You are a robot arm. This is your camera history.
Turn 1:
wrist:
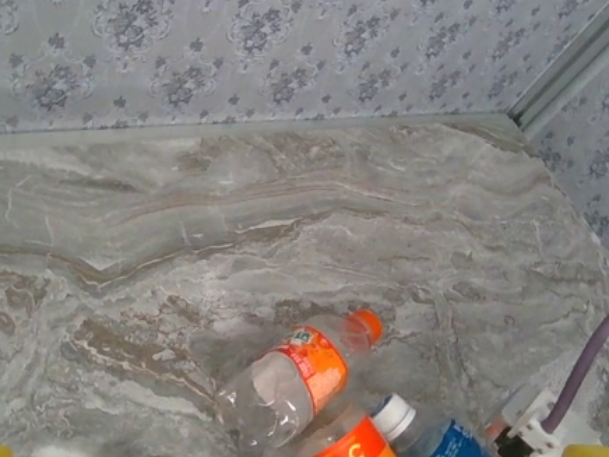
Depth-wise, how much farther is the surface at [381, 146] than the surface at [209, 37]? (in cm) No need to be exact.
about 16 cm

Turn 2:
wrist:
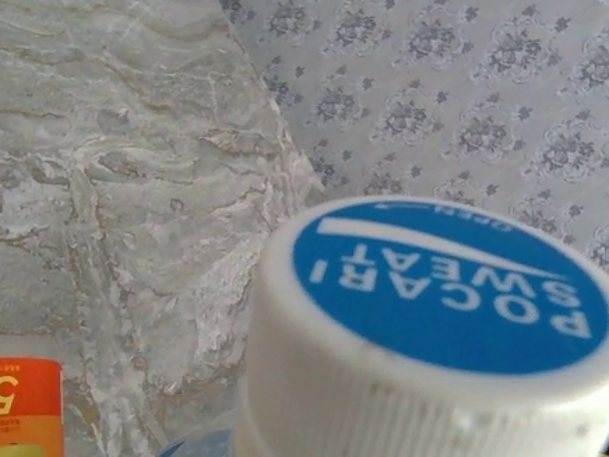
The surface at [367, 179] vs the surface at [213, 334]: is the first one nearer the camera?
no

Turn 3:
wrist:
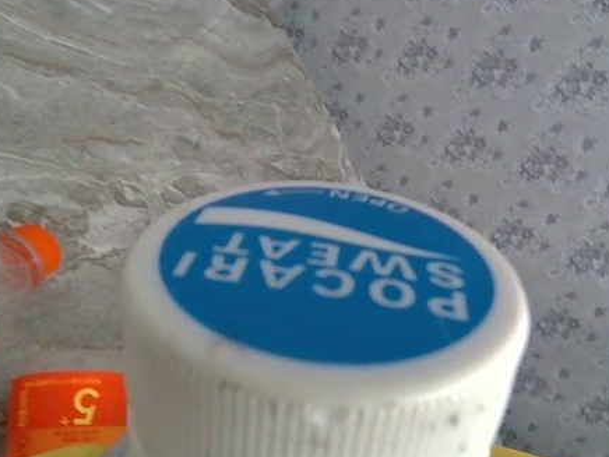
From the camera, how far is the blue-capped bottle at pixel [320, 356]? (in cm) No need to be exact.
about 5 cm

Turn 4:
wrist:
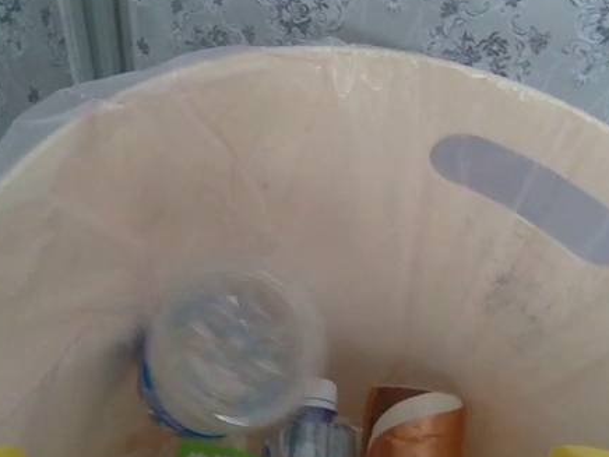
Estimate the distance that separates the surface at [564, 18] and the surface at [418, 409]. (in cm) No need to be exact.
about 23 cm

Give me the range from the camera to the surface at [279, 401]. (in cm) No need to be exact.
about 28 cm

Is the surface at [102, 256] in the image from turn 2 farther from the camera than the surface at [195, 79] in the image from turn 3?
no

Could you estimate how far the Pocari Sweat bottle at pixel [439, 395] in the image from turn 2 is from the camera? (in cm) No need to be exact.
about 5 cm

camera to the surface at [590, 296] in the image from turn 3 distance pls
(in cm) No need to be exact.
about 60 cm

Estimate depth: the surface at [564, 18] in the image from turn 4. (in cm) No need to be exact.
about 31 cm

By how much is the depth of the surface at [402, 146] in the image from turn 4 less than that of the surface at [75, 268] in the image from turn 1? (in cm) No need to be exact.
16 cm

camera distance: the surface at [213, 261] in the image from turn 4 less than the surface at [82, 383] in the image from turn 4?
no

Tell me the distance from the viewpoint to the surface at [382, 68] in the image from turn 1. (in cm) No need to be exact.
about 62 cm

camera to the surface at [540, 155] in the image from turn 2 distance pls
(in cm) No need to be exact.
about 58 cm

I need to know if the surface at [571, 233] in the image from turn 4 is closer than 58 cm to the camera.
yes

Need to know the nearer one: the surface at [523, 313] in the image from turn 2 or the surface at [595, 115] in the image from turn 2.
the surface at [523, 313] in the image from turn 2

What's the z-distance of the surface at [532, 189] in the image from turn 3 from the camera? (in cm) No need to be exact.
about 61 cm

